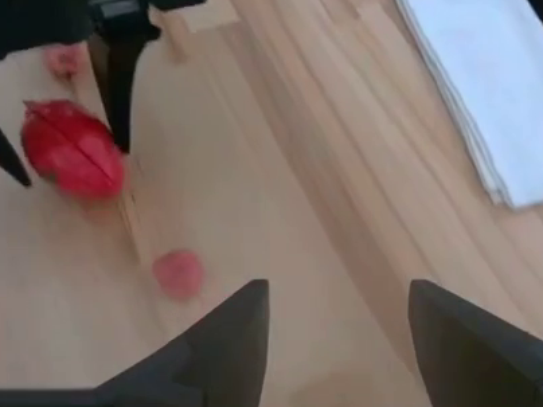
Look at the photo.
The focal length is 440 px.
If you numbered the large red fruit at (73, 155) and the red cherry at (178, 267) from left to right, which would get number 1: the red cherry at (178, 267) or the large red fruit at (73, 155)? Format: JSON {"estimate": "the large red fruit"}
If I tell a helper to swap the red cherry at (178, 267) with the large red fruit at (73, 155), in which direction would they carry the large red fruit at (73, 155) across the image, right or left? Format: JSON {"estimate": "right"}
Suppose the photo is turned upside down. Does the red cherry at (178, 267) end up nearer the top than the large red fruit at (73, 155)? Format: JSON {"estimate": "yes"}
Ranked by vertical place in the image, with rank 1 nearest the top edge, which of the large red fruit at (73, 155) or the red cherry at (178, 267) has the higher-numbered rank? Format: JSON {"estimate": "the red cherry"}
